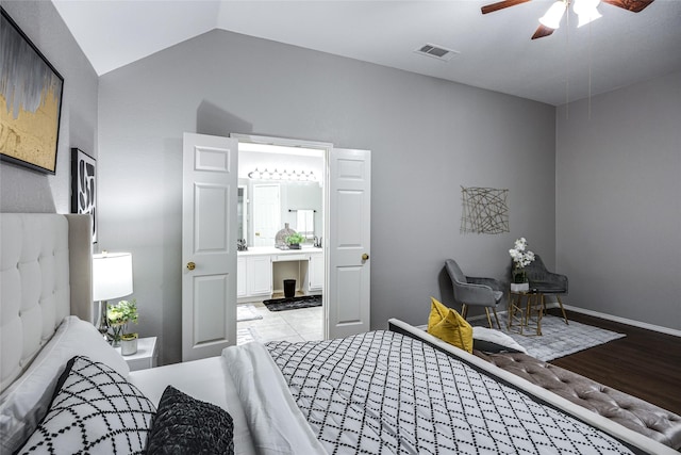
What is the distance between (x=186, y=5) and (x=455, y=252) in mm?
3772

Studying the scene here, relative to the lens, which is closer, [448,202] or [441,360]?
[441,360]

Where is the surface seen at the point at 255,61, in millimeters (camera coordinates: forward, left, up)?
(3371, 809, 1587)

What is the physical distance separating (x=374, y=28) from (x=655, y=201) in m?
3.97

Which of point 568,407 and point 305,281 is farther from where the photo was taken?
point 305,281

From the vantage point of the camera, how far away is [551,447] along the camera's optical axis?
1.11 m

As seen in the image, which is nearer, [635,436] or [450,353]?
[635,436]

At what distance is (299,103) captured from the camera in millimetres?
3564

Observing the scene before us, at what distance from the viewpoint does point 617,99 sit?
15.1ft

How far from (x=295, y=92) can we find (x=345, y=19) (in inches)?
32.6

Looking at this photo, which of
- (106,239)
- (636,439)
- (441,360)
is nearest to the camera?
(636,439)

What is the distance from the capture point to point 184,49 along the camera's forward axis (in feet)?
10.1

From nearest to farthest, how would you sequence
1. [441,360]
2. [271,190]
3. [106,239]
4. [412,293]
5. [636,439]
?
[636,439] → [441,360] → [106,239] → [412,293] → [271,190]

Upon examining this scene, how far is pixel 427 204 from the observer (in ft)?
14.1

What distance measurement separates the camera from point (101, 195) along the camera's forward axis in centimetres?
281

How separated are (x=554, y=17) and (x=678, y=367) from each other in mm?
3269

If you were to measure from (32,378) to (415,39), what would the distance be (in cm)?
363

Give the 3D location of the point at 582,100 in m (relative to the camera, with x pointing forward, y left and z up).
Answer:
(5.00, -3.44, 1.80)

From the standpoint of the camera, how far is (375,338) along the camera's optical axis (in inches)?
80.1

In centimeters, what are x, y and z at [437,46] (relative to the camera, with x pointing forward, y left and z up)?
(349, -96, 179)

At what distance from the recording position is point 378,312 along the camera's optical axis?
4.00 m

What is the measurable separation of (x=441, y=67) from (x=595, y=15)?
68.8 inches

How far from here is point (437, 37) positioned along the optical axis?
10.9 feet
